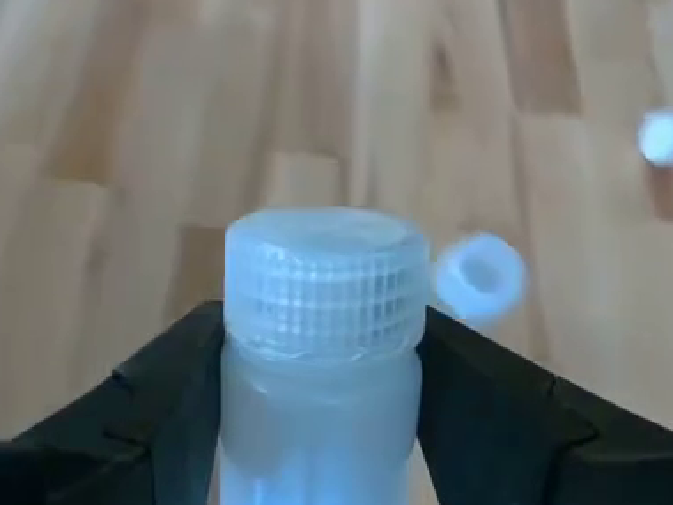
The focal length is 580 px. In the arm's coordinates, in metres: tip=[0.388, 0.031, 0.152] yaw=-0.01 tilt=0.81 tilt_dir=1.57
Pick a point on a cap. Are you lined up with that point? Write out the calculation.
Cap: pixel (324, 284)
Where the gripper would land if lowered straight down: (324, 331)
Offset right in the picture ~ -0.002 m
Offset up in the picture ~ -0.002 m
Picture right, in the arm's axes = (cos(yaw), sin(yaw)) = (cos(-0.01), sin(-0.01)) = (1.000, -0.010)
Picture up, in the arm's axes = (-sin(yaw), cos(yaw)) = (0.010, 1.000)
Move = offset right * picture right + offset up * picture up = -0.002 * (1.000, -0.010) + (-0.002) * (0.010, 1.000) = (-0.002, -0.002) m
Goal = tip + move = (0.388, 0.031) + (-0.002, -0.002) = (0.386, 0.029) m
Length of the move = sqrt((-0.002)**2 + (-0.002)**2) = 0.003 m
Lined up (within 0.02 m)? 0.003 < 0.02, so yes
